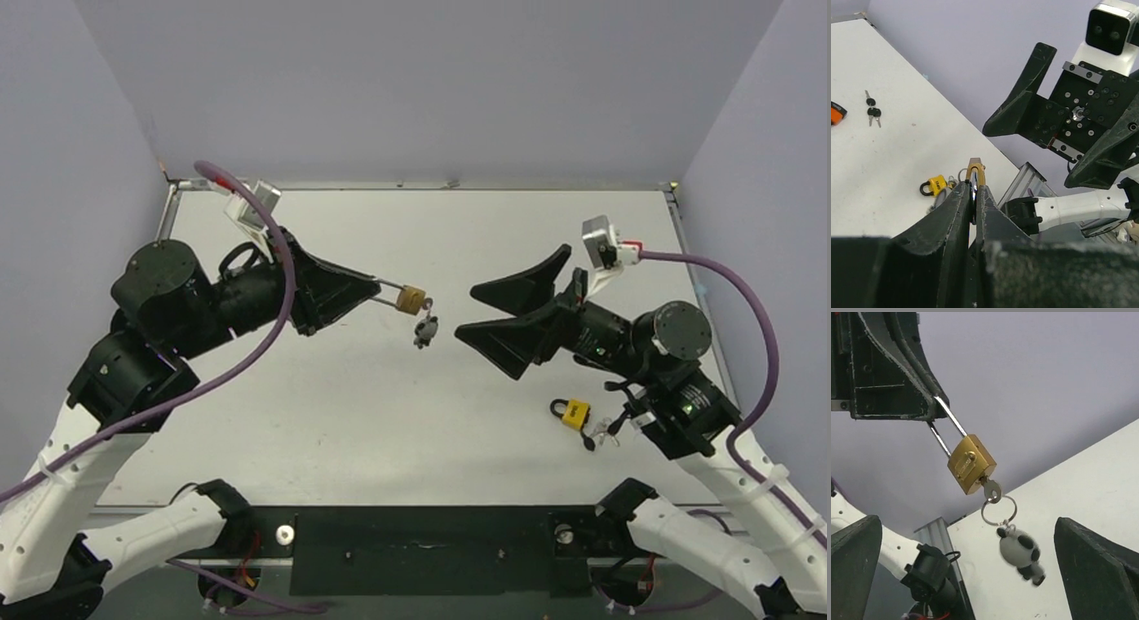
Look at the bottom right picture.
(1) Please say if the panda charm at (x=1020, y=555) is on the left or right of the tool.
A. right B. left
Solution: A
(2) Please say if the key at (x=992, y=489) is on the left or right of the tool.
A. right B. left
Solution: A
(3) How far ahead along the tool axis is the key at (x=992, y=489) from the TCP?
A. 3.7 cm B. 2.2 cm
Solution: A
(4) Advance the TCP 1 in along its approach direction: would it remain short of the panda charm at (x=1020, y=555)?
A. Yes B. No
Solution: B
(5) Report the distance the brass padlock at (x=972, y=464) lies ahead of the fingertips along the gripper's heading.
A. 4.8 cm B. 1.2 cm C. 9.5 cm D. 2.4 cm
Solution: A
